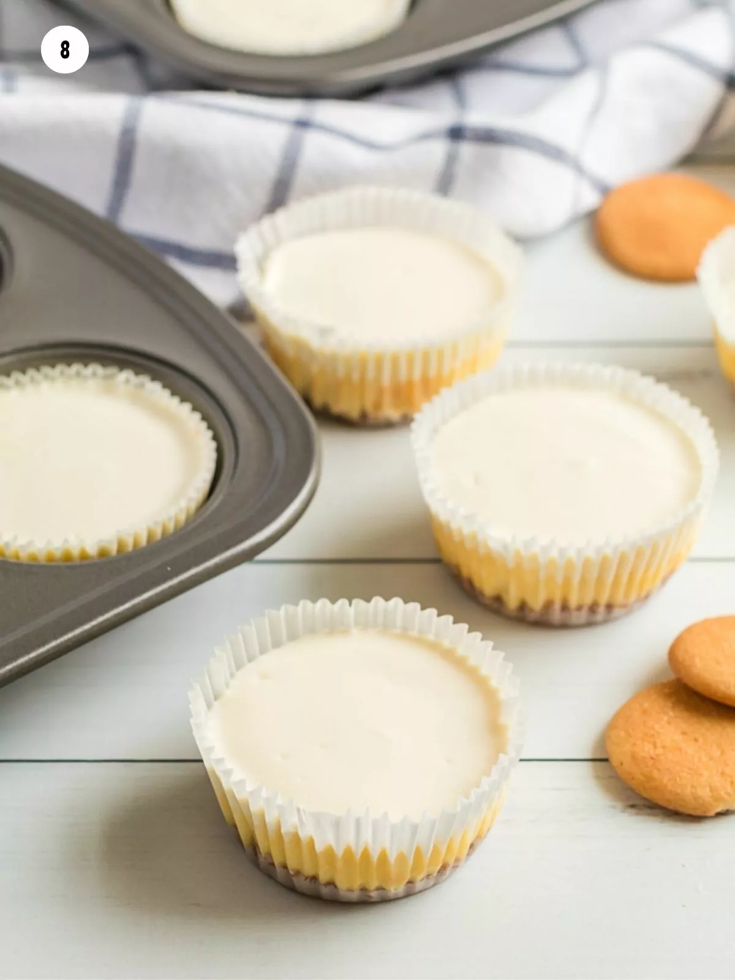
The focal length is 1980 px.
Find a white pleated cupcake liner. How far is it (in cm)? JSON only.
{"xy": [354, 821], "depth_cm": 39.3}
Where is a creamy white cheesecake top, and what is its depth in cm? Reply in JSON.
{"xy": [360, 723], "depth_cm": 42.2}
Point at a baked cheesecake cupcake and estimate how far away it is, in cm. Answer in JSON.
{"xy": [358, 743], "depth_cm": 41.8}
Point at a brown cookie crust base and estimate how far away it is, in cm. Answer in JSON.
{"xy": [349, 893], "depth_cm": 41.4}
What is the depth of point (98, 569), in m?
0.446
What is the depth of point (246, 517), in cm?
45.6
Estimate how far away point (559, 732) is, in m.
0.454
